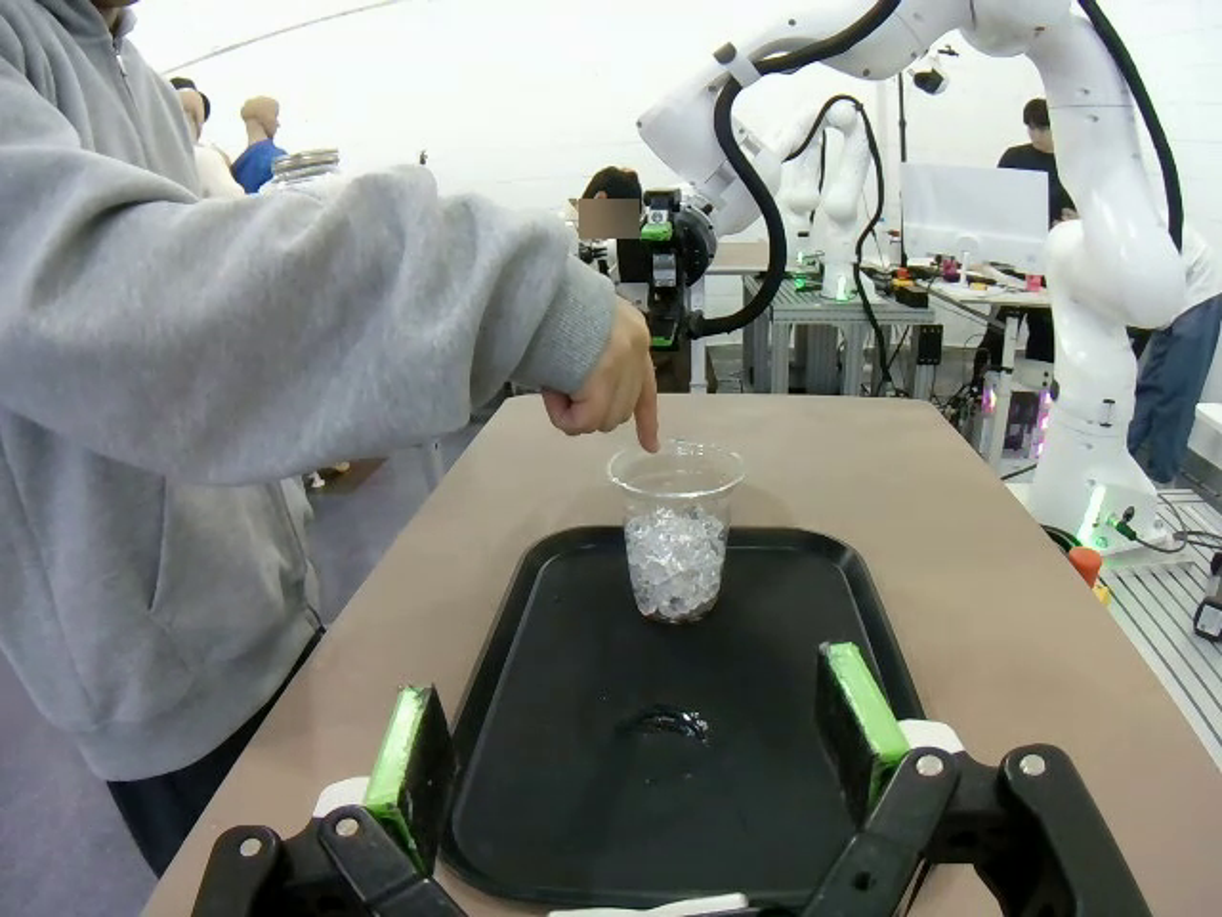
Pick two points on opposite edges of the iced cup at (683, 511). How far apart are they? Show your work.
Real size ≈ 12.5 cm
Edge pixels: (670, 441), (703, 616)
Apparent size = sqrt((703 - 670)^2 + (616 - 441)^2) = 178 px
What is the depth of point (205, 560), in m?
0.432
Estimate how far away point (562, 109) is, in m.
3.397
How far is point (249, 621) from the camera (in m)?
0.471
